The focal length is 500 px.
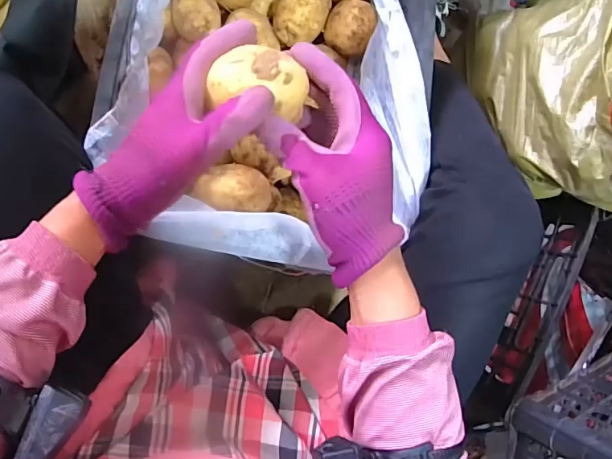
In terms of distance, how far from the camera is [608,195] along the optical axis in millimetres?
535

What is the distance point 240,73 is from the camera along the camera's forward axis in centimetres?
30.8

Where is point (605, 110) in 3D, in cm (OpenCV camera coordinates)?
(33.9, -13.0, 46.3)

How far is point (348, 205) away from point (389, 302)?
72mm

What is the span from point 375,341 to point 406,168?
231 mm

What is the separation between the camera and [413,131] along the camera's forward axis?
51.0cm

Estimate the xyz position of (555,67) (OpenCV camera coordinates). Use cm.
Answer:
(32.0, -19.7, 53.5)

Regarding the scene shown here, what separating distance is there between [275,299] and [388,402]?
1.407ft

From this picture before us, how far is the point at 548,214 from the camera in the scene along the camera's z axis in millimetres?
697

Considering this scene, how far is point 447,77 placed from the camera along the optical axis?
1.937 feet

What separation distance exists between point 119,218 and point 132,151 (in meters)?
0.042

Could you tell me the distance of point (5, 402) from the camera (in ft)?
0.855

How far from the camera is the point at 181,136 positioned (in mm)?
287

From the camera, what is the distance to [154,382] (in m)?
0.390

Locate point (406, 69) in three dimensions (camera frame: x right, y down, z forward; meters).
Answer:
(0.116, -0.172, 0.515)

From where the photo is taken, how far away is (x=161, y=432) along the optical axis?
36.9 cm

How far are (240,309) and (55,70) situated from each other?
44.6 cm
